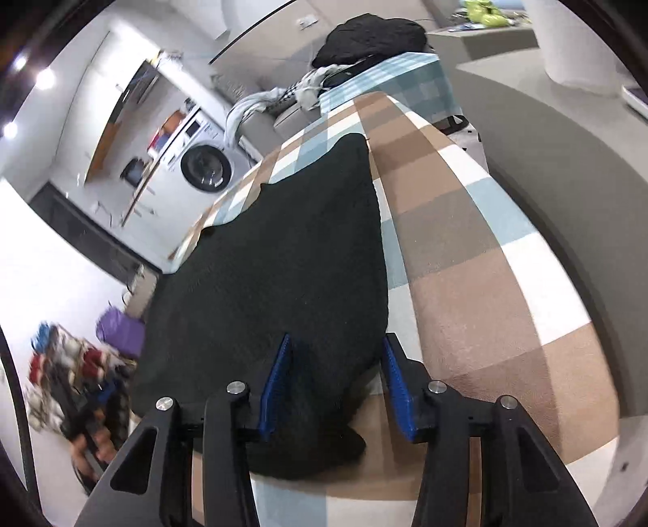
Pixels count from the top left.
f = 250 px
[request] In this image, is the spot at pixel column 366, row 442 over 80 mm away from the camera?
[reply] yes
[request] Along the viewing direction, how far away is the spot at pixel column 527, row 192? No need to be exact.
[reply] The spot at pixel column 527, row 192 sits about 20 cm away.
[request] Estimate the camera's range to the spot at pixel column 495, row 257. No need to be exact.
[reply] Maybe 13 cm.
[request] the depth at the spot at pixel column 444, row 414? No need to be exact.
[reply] I'd estimate 6 cm.
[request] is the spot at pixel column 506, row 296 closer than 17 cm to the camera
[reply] yes
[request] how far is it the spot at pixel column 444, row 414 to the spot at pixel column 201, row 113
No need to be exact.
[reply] Looks like 219 cm.
